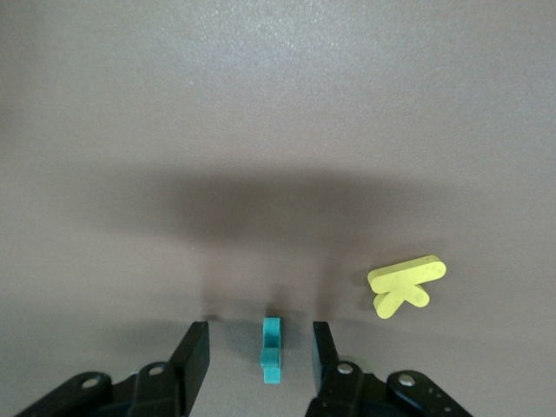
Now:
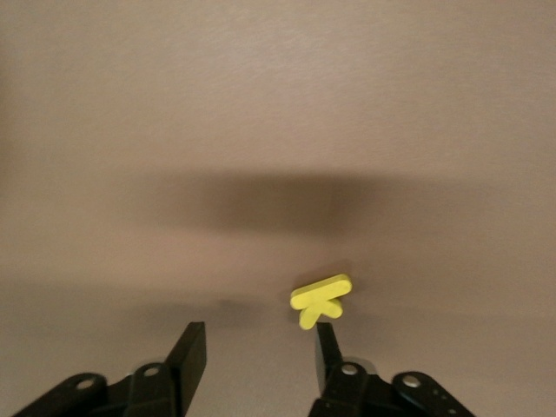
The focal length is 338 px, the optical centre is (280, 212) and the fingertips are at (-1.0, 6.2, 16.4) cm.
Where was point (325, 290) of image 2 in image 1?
[414, 272]
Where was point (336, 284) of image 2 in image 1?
[428, 266]
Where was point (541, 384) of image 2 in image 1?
out of view
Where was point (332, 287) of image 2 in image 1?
[423, 270]
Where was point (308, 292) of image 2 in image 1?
[393, 273]
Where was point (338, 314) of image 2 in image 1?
[424, 303]
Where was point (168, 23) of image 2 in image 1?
out of view
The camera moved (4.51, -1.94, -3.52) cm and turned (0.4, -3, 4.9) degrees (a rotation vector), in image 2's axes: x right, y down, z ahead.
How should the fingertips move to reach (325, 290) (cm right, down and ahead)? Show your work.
Match in image 1: (414, 272)
Lens distortion: small
Corrected for the turn = (414, 272) rotated by (-0.4, 3, -4.9) degrees = (440, 263)
Shift in x = 440 - 325 = 115 px
Pixels from centre = 440 - 280 = 160 px
Depth = (focal length × move right - pixels from centre × move ahead) / shift = (338 × 4.51 - 160 × (-3.52)) / 115 = (1524.38 - (-563.2)) / 115 = 2087.58 / 115 = 18.2 cm
Right of the camera = (x - centre x) × depth / focal length = (325 - 280) × 18.2 / 338 = 2.4 cm
Down from the camera = (y - centre y) × depth / focal length = (290 - 212) × 18.2 / 338 = 4.2 cm
Offset = (right, down, depth) - fingertips = (2.4, 4.2, 18.2) - (-1.0, 6.2, 16.4) = (3.4, -2.0, 1.8) cm
Between the fingers? no
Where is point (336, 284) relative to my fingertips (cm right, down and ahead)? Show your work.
Match in image 1: (428, 266)
Lens distortion: small
Corrected for the turn = (428, 266) rotated by (-0.4, 3, -4.9) degrees = (454, 256)
Shift in x = 454 - 336 = 118 px
Pixels from centre = 454 - 280 = 174 px
Depth = (focal length × move right - pixels from centre × move ahead) / shift = (338 × 4.51 - 174 × (-3.52)) / 118 = (1524.38 - (-612.48)) / 118 = 2136.86 / 118 = 18.1 cm
Right of the camera = (x - centre x) × depth / focal length = (336 - 280) × 18.1 / 338 = 3.0 cm
Down from the camera = (y - centre y) × depth / focal length = (284 - 212) × 18.1 / 338 = 3.9 cm
Offset = (right, down, depth) - fingertips = (3.0, 3.9, 18.1) - (-1.0, 6.2, 16.4) = (4.0, -2.3, 1.7) cm
Between the fingers? no
